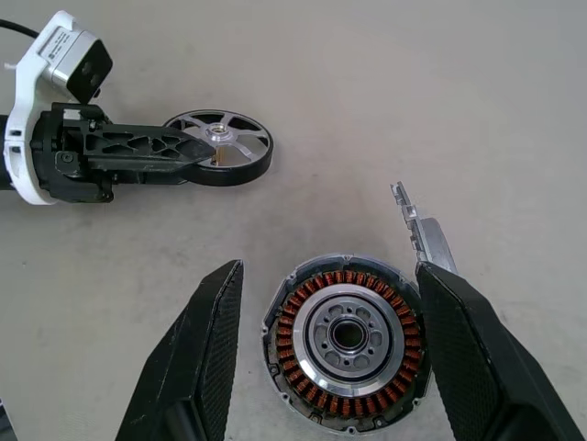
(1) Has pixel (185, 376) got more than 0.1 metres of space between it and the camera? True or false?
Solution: false
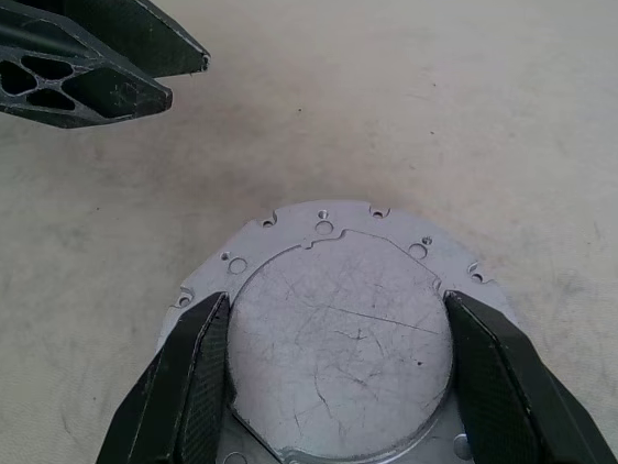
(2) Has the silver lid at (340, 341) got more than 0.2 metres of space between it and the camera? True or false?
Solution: false
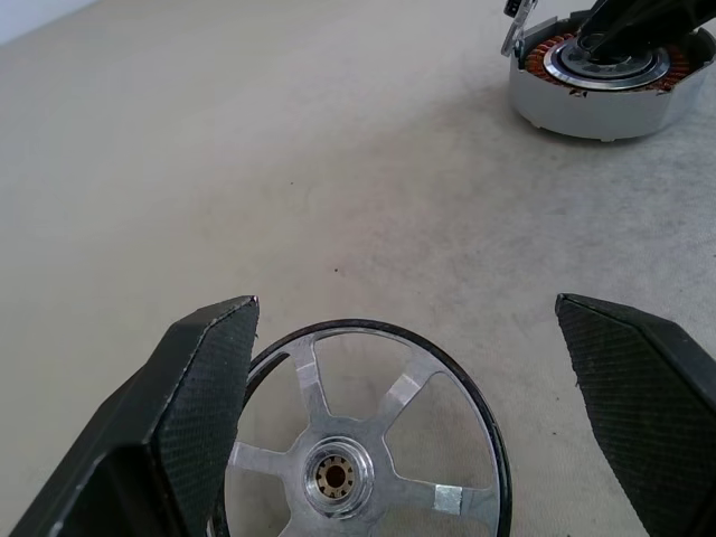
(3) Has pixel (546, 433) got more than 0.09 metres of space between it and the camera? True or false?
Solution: true
